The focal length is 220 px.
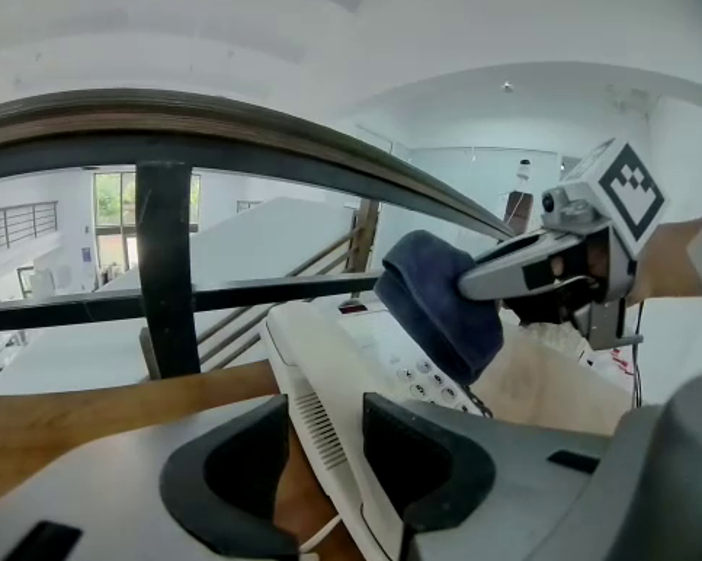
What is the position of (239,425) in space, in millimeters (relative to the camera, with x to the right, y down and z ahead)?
(-36, 47, 58)

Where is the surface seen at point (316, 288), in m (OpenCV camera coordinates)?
(-0.056, 0.013, 0.353)

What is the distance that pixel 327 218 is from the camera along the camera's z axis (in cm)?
269.0

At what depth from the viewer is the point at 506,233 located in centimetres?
100.1

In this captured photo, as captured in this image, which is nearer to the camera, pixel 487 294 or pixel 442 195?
pixel 487 294

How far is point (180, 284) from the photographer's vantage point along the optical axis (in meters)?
0.23

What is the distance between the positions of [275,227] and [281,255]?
30.8 cm

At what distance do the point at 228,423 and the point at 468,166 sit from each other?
5.47 m

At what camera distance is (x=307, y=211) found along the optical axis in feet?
8.23

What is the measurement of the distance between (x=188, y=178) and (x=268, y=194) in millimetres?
5209

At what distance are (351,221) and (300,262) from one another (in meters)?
0.94

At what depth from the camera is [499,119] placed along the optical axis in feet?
10.63

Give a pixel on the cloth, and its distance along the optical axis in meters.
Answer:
(442,300), 0.187 meters

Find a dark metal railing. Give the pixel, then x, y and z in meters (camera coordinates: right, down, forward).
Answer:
(164, 255), at (-0.216, -0.033, 0.207)

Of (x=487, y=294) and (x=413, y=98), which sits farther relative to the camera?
(x=413, y=98)

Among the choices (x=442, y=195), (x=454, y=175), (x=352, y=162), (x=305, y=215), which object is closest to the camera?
(x=352, y=162)

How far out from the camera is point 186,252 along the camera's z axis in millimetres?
222

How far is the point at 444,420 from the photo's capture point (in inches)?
2.59

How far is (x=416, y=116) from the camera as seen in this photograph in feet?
14.10
